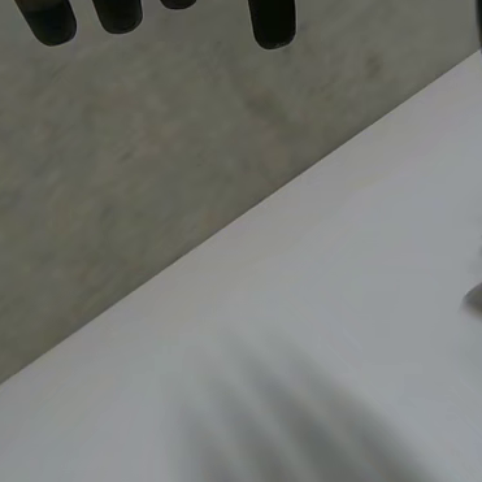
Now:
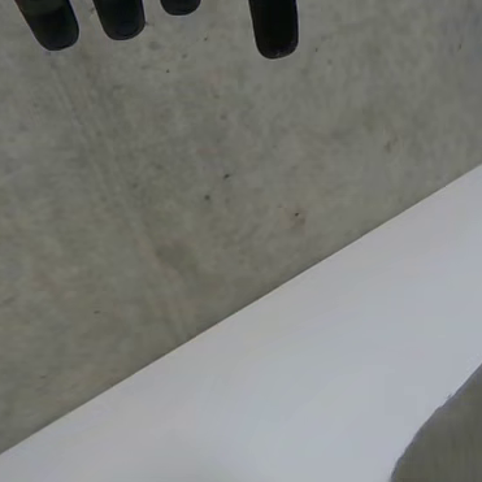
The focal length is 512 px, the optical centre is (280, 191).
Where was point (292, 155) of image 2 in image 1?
[364, 0]
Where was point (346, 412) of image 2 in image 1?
[450, 200]
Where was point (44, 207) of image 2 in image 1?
[143, 68]
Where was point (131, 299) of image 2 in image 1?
[230, 149]
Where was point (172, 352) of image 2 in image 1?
[272, 195]
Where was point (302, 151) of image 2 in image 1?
out of view
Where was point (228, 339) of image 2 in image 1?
[323, 176]
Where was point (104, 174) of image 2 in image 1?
[190, 33]
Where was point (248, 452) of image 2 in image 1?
[365, 242]
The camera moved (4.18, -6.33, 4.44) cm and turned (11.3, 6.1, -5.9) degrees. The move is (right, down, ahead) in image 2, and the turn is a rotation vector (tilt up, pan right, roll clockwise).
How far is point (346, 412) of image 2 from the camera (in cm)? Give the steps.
In image 1: (450, 200)
Lens distortion: small
Without the rotation = (450, 200) rotated by (-11.3, -6.1, 5.9) degrees = (388, 316)
Disparity in y = 316 - 412 = -96 px
Pixels from centre = 316 - 191 = 125 px
Depth = (focal length * move down - pixels from centre * move ahead) / disparity = (512 * (-6.33) - 125 * 4.44) / (-96) = (-3240.96 - 555) / (-96) = -3795.96 / (-96) = 39.5 cm
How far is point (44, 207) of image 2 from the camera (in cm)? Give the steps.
In image 1: (143, 68)
Lens distortion: small
Without the rotation = (143, 68) rotated by (-11.3, -6.1, 5.9) degrees = (96, 153)
Disparity in y = 153 - 207 = -54 px
Pixels from centre = 153 - 191 = -38 px
Depth = (focal length * move down - pixels from centre * move ahead) / disparity = (512 * (-6.33) - (-38) * 4.44) / (-54) = (-3240.96 - (-168.72)) / (-54) = -3072.24 / (-54) = 56.9 cm
